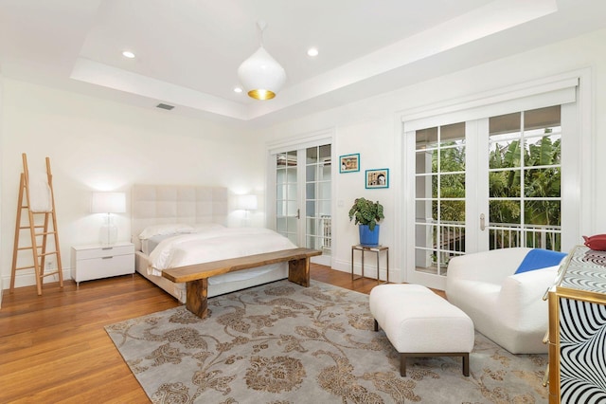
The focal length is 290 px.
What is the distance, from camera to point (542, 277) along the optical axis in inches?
79.7

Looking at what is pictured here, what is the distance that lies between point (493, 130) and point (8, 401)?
14.9ft

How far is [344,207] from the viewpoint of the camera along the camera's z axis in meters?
4.62

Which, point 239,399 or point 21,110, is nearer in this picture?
point 239,399

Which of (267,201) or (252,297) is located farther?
(267,201)

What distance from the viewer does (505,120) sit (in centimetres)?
316

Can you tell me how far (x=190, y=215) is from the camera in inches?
204

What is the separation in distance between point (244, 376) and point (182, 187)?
3927 mm

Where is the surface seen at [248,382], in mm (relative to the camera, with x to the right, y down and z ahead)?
(-340, 1126, 1813)

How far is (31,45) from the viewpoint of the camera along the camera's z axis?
115 inches

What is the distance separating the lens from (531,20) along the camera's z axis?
7.99ft

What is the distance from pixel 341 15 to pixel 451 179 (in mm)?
2228

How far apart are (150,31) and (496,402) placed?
13.8 feet

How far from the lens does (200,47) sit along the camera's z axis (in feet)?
11.2

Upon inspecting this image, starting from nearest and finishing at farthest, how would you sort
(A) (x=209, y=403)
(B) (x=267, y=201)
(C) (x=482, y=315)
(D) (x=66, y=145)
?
(A) (x=209, y=403)
(C) (x=482, y=315)
(D) (x=66, y=145)
(B) (x=267, y=201)

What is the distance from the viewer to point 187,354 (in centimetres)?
214

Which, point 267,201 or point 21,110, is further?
point 267,201

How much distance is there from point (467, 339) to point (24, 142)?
17.4 ft

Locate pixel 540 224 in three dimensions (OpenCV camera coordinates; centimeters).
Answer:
(240, 23, 294)

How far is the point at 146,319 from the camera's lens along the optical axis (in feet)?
9.00

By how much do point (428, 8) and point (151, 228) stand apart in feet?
14.6

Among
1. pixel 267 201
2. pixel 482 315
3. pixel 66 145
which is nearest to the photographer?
pixel 482 315

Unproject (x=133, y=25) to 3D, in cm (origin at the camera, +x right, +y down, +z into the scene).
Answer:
(-172, -179, 294)
